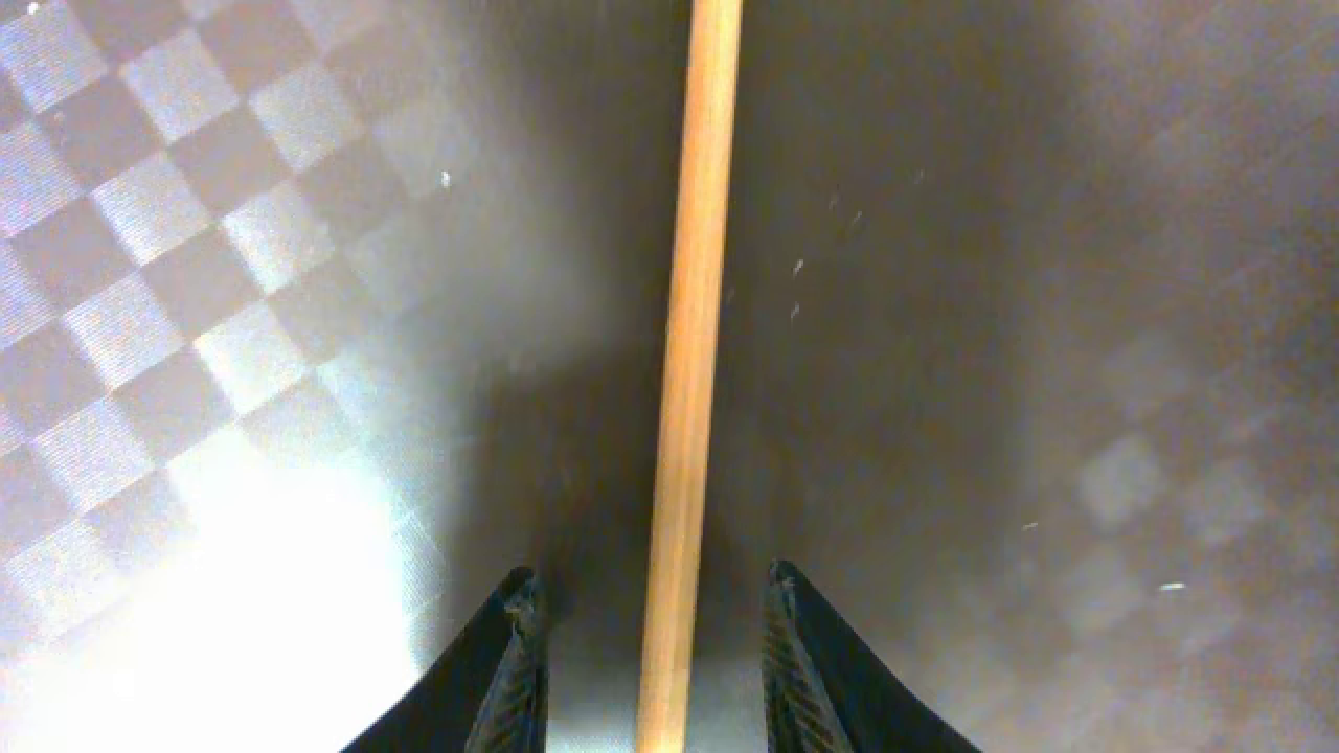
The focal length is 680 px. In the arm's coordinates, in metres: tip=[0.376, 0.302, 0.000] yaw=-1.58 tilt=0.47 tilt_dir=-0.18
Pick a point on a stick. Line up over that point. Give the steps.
Stick: pixel (714, 49)
Spot straight below the gripper: (661, 619)
Error right in the image ≈ 0.006 m
Error up in the image ≈ 0.081 m
Image right, in the arm's axes = (cos(yaw), sin(yaw)) = (cos(-1.58), sin(-1.58)) = (-0.009, -1.000)
Image up, in the arm's axes = (-sin(yaw), cos(yaw)) = (1.000, -0.009)
Move = error right × image right + error up × image up = 0.006 × (-0.009, -1.000) + 0.081 × (1.000, -0.009) = (0.081, -0.007) m
Target = tip + move = (0.376, 0.302) + (0.081, -0.007) = (0.457, 0.295) m
Distance to move = √(0.081² + (-0.007)²) = 0.081 m
Lined up before moving (within 0.02 m)? 0.081 ≥ 0.02, so no
